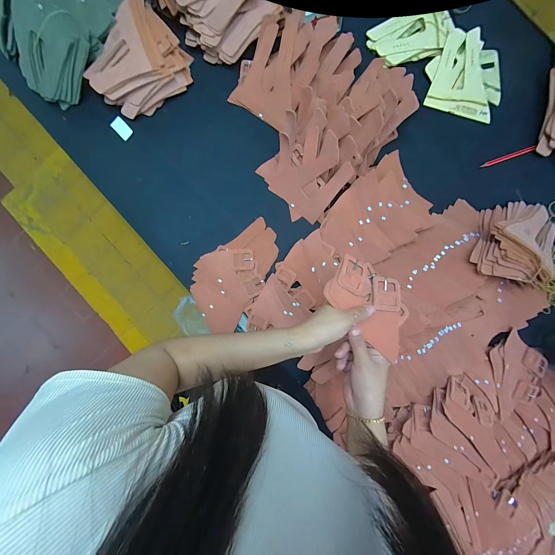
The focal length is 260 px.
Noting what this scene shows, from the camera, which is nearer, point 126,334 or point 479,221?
point 479,221

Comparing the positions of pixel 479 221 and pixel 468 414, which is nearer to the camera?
pixel 468 414

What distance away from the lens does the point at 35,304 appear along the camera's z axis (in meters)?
1.438

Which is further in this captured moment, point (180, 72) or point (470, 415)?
point (180, 72)

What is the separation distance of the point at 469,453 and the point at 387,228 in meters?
0.455

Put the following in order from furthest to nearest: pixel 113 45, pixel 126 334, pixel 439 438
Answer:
1. pixel 126 334
2. pixel 113 45
3. pixel 439 438

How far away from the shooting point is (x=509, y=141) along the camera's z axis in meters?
0.572

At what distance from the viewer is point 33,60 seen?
559 millimetres

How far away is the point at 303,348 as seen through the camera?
1.165ft

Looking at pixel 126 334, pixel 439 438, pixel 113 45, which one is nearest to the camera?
pixel 439 438

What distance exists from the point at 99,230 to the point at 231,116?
3.697 ft

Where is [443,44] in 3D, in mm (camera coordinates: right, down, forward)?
(357, -504, 561)

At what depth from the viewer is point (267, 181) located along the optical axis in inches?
23.68

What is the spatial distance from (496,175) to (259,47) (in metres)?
0.586

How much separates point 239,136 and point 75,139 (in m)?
0.398

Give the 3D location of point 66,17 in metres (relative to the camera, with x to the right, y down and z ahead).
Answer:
(-0.417, -0.514, 0.514)

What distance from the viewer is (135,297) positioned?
1429mm

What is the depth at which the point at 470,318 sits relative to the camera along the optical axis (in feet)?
1.823

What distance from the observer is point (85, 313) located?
4.788 ft

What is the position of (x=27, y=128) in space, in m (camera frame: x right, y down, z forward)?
(-1.355, -0.805, 1.405)

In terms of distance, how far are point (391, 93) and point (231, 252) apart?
0.440 meters

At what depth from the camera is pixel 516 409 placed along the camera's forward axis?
1.841 ft

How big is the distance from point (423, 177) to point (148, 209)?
646 mm
